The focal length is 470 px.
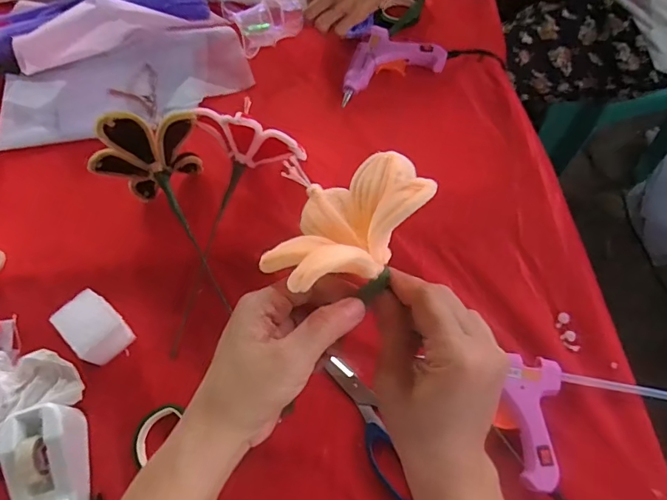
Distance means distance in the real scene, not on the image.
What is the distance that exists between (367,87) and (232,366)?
0.419 m

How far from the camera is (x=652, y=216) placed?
1.077m

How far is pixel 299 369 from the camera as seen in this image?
26.1 centimetres

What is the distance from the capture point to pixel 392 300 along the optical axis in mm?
298

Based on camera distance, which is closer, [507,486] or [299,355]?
[299,355]

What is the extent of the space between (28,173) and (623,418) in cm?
67.3

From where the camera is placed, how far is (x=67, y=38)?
0.551 m

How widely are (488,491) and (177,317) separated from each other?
326 millimetres

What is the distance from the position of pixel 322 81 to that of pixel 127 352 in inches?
15.02

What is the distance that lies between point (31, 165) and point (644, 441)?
27.46 inches

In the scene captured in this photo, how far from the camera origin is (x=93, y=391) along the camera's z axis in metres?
0.446

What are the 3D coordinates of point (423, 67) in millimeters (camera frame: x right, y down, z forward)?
(111, -226, 581)

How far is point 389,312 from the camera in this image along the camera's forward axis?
29.6cm

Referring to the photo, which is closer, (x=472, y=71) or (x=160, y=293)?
(x=160, y=293)

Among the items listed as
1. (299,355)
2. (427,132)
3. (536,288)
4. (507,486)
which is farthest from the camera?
(427,132)

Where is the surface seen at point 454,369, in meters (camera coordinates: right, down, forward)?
(0.064, 0.063, 0.250)

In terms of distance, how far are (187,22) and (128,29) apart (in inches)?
2.86

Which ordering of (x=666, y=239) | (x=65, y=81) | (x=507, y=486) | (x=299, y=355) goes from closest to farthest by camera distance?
(x=299, y=355)
(x=507, y=486)
(x=65, y=81)
(x=666, y=239)

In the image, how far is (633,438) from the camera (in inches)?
15.62

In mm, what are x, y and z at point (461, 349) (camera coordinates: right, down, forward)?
(69, 54, 253)

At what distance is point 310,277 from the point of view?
9.72 inches

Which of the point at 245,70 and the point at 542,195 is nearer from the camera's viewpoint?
the point at 542,195

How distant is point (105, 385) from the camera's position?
0.451 meters
